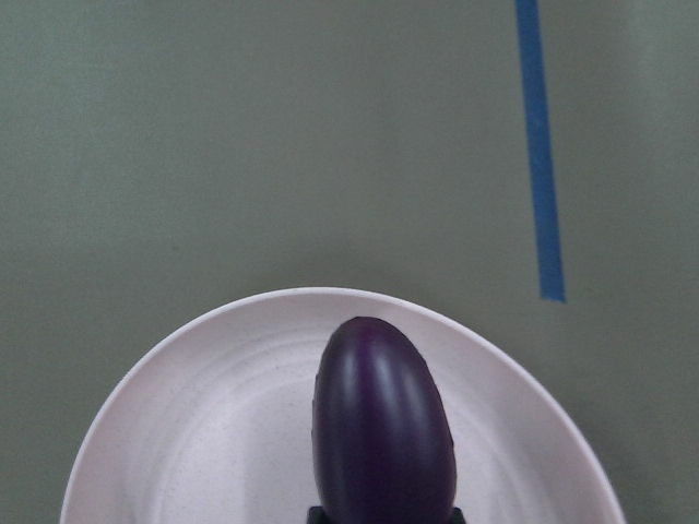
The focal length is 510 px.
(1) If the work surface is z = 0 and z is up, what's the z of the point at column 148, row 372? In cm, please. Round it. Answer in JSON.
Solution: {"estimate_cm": 3}
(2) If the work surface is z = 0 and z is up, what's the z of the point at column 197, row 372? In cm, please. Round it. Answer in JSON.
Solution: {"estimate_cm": 2}
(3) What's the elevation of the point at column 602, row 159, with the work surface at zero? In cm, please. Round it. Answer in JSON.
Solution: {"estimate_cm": 0}
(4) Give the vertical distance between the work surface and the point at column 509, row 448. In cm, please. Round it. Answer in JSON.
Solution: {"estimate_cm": 2}
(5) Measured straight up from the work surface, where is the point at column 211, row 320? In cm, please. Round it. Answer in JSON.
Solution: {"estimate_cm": 3}
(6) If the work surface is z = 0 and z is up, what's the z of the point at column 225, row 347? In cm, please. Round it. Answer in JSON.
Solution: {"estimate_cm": 2}
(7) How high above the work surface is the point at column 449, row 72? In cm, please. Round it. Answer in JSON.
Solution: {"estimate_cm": 0}
